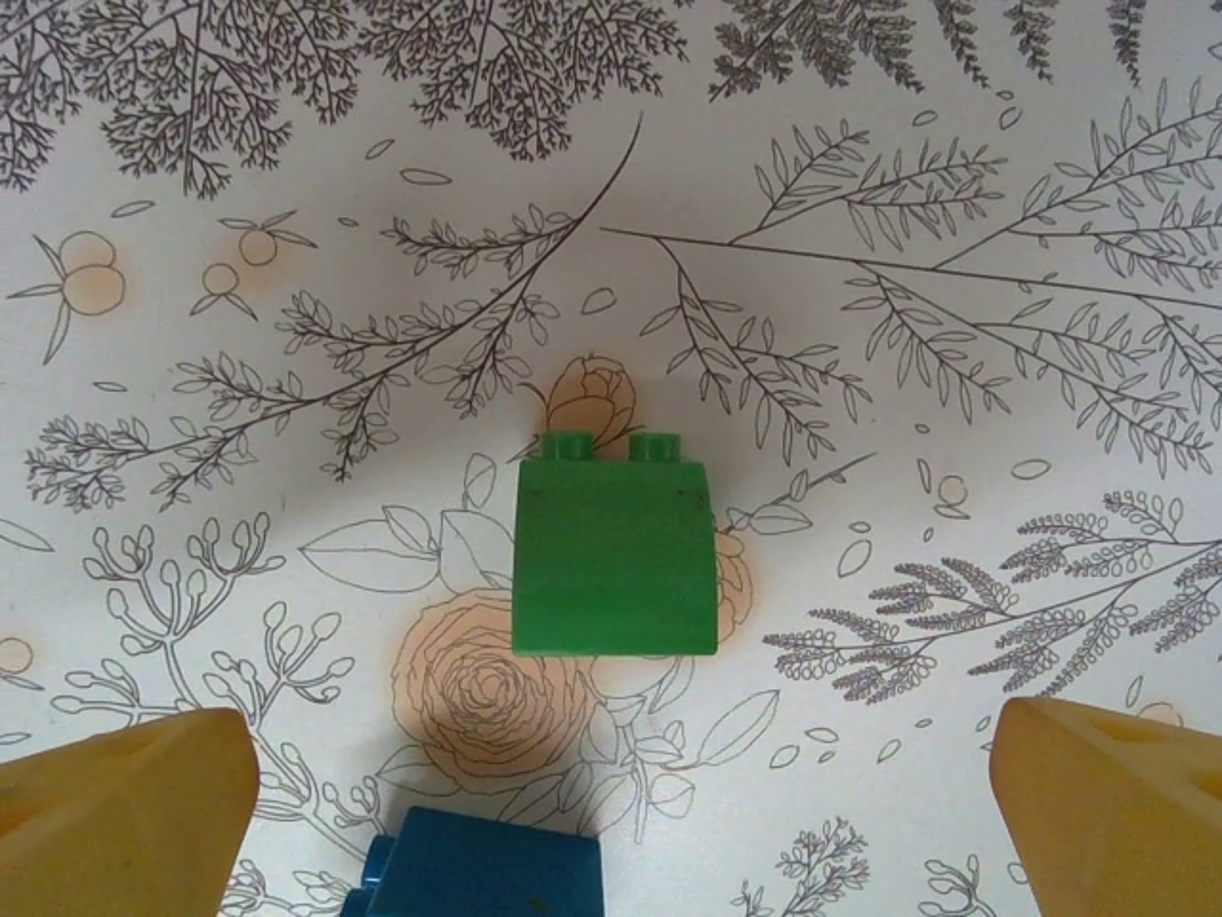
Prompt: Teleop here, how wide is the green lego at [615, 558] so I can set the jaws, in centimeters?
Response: 3.2 cm

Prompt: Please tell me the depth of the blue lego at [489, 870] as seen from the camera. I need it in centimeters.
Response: 13.1 cm

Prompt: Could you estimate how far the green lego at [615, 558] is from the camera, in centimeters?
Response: 11.6 cm

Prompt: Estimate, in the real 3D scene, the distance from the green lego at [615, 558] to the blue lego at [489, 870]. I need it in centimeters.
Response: 6.3 cm

